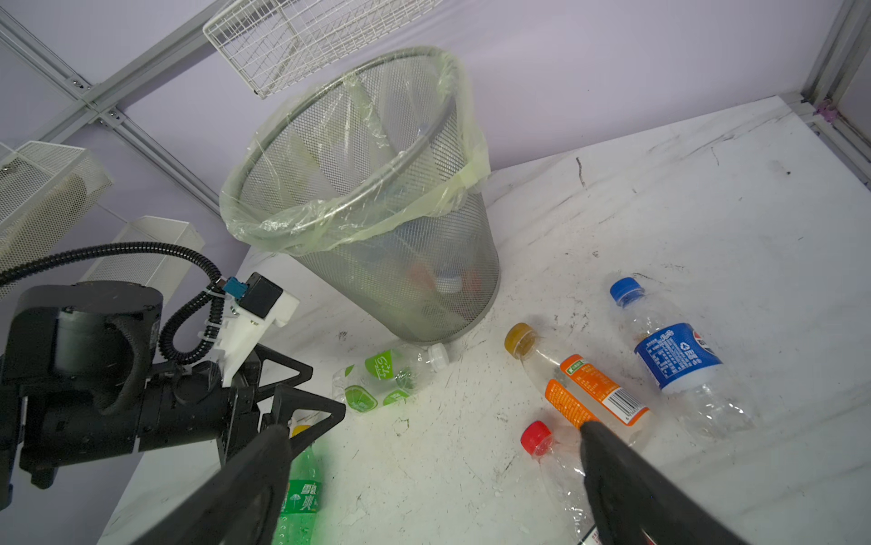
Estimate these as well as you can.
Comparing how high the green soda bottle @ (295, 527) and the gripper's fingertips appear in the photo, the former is lower.
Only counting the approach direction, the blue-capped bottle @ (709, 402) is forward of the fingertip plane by 119 millimeters.
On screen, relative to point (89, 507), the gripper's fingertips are higher.
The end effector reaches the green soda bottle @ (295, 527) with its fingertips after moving 154 millimeters to the left, 326 millimeters down and 127 millimeters forward.
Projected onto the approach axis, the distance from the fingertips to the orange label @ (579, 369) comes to 169 millimeters.
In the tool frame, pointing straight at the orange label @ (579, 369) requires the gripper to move down.
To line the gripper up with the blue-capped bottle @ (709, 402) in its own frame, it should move 241 millimeters to the right and 129 millimeters down.
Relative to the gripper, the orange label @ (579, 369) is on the right.
